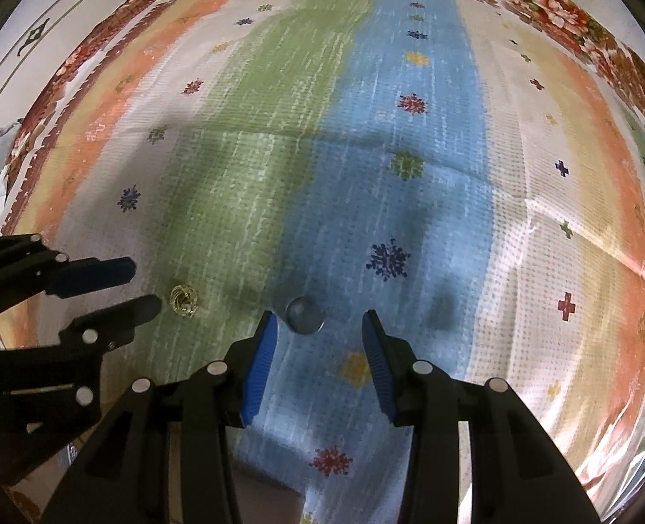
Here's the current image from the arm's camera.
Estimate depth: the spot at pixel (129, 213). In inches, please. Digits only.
6.1

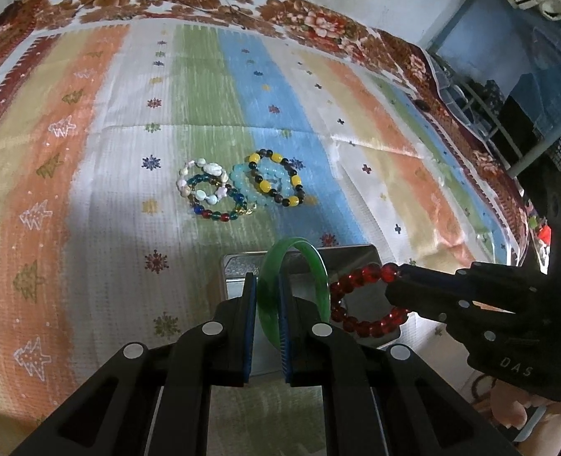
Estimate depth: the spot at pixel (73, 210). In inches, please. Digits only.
7.4

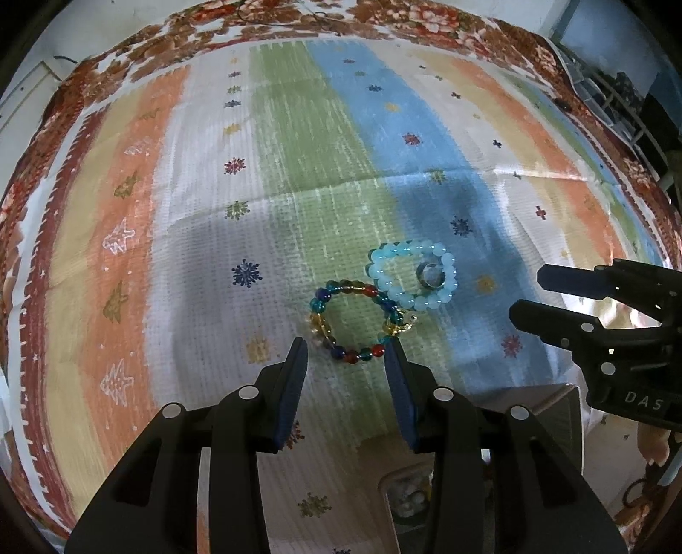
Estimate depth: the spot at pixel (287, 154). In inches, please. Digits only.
9.1

